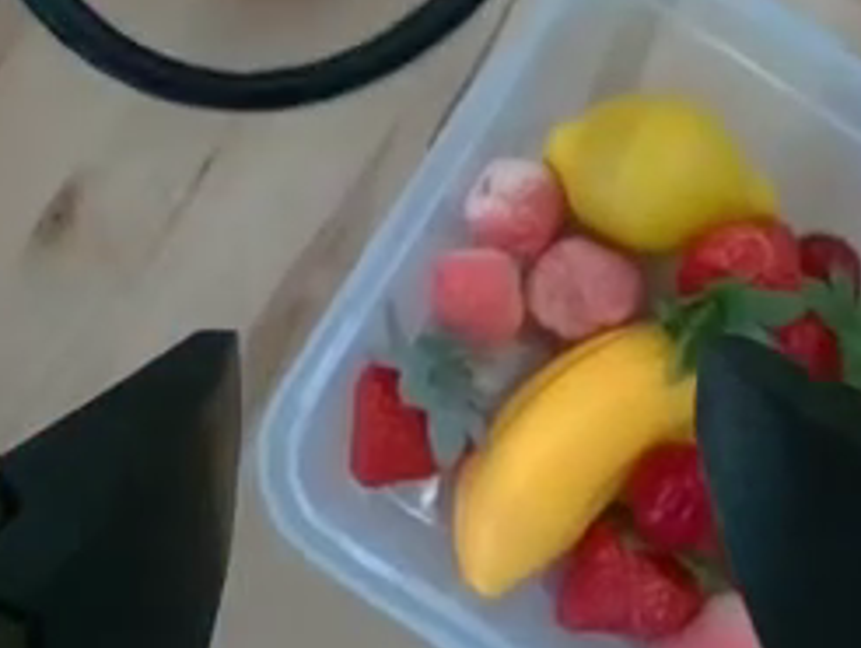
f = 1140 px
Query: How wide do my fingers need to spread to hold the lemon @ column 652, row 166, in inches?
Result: 1.8 inches
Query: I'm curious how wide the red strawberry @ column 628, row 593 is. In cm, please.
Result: 3.0 centimeters
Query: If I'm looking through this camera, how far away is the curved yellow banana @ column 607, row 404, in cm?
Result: 28.0 centimeters
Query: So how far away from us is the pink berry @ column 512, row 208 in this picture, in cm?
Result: 30.2 centimeters
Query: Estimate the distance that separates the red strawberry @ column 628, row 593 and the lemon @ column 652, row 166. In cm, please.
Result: 10.7 centimeters
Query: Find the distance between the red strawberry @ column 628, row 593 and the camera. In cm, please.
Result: 27.7 centimeters
